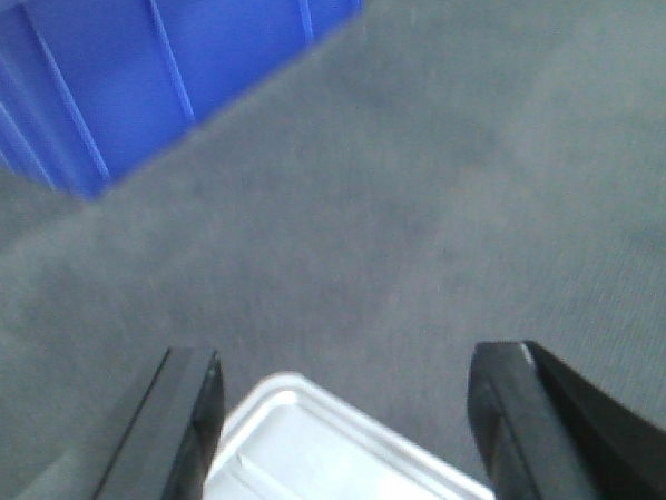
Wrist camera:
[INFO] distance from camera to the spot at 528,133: 437 millimeters
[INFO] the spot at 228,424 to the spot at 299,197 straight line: 196 millimeters
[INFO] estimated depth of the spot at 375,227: 383 millimeters
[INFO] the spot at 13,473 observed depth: 289 millimeters
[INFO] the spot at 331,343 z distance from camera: 314 millimeters
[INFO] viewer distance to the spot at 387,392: 286 millimeters
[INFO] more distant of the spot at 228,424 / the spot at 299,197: the spot at 299,197
